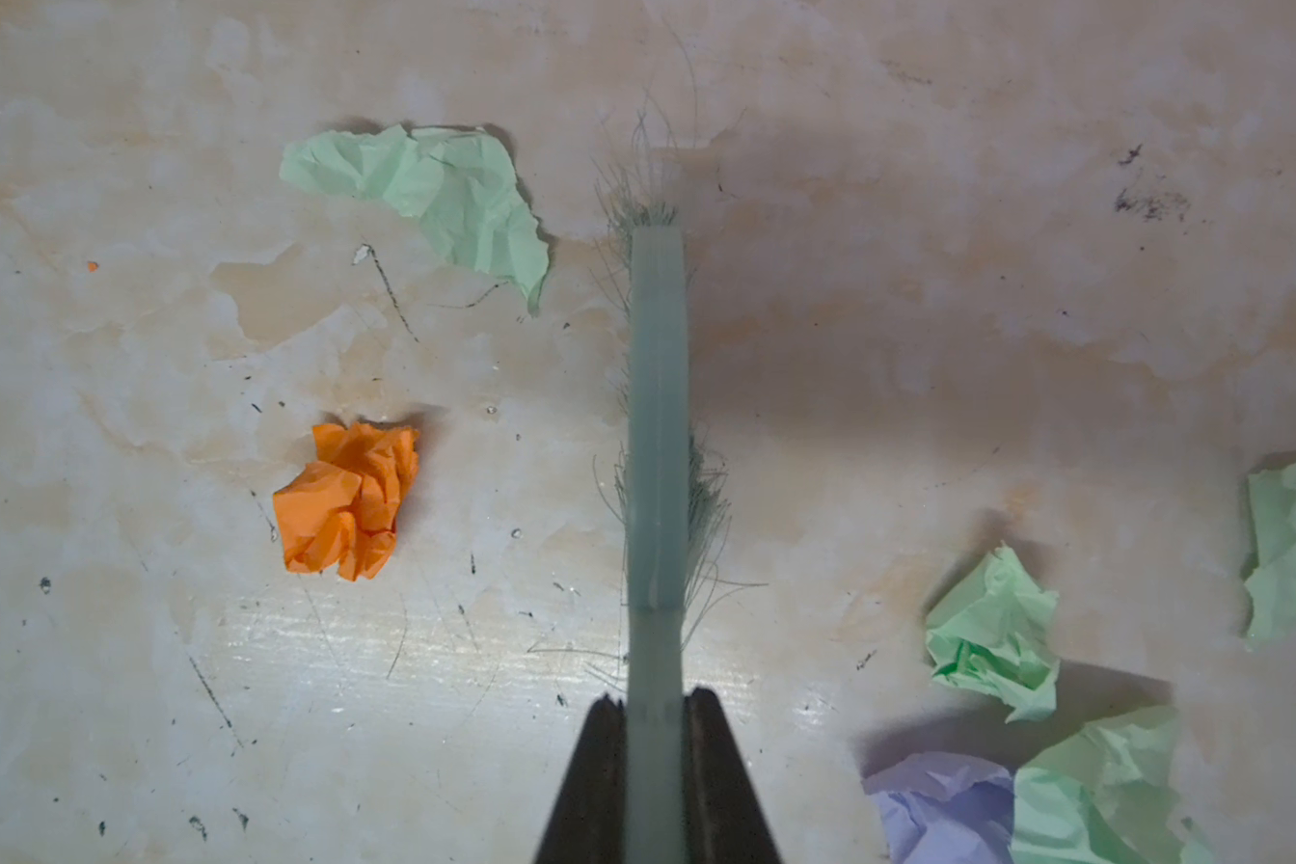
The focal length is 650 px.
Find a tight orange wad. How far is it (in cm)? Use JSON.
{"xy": [348, 499], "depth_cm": 19.9}
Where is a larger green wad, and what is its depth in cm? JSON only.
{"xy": [1097, 831], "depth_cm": 18.9}
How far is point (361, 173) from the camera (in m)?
0.215
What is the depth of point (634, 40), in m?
0.219
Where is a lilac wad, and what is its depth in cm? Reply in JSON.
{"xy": [946, 841], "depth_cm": 20.6}
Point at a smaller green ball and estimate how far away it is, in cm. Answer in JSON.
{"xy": [996, 629], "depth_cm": 20.6}
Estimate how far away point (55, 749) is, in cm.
21.2
